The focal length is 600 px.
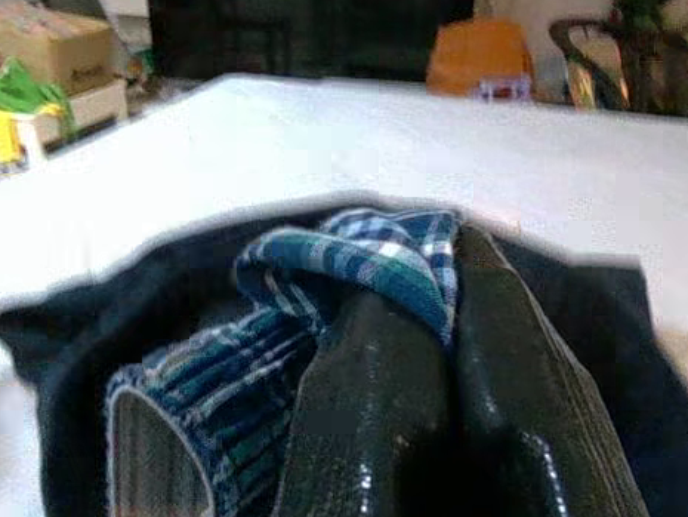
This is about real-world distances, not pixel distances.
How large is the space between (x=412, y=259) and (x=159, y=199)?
41.4cm

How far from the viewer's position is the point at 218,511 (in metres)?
0.080

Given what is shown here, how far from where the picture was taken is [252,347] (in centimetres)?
8.7

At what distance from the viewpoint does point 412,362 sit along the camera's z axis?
63mm

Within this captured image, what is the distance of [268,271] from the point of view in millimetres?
89

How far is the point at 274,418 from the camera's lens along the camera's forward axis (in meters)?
0.084

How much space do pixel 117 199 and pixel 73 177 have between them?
0.207 ft

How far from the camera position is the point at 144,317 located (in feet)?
0.657

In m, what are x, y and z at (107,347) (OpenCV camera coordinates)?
(-0.073, 0.027, 0.191)

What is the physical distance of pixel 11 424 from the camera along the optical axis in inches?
9.91

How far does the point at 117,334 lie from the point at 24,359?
0.090 m

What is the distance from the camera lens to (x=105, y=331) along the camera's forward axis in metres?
0.197

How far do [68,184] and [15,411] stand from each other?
0.264m

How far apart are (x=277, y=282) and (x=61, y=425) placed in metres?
0.114

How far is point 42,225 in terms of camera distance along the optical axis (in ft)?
1.354

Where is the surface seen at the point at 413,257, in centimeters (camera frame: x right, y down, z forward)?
(0.9, 0.0, 8.0)

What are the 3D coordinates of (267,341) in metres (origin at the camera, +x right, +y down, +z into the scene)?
(-0.011, 0.012, 0.088)

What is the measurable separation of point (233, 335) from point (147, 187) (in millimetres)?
424
